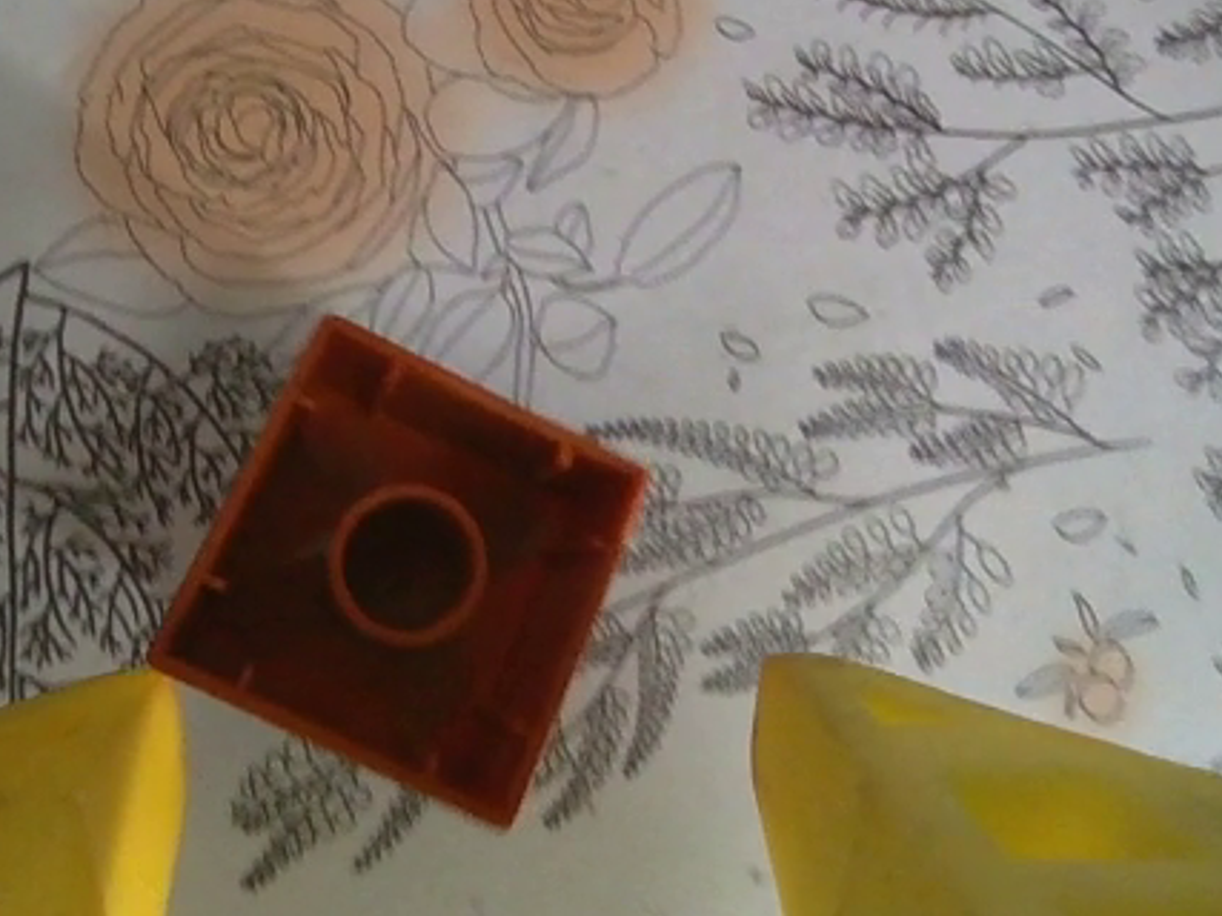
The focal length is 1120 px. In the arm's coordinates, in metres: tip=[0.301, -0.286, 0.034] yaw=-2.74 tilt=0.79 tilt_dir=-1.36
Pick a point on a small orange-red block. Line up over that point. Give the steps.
Small orange-red block: pixel (396, 582)
Spot straight below the gripper: (469, 718)
Error right in the picture ~ -0.006 m
Error up in the picture ~ 0.011 m
Picture right, in the arm's axes = (cos(yaw), sin(yaw)) = (cos(-2.74), sin(-2.74)) = (-0.920, -0.391)
Picture up, in the arm's axes = (-sin(yaw), cos(yaw)) = (0.391, -0.920)
Move = error right * picture right + error up * picture up = -0.006 * (-0.920, -0.391) + 0.011 * (0.391, -0.920) = (0.010, -0.008) m
New position = tip + move = (0.301, -0.286) + (0.010, -0.008) = (0.311, -0.294) m
Distance to move = sqrt(0.010**2 + (-0.008)**2) = 0.013 m
Lined up before the move (within 0.02 m)? 0.013 < 0.02, so yes
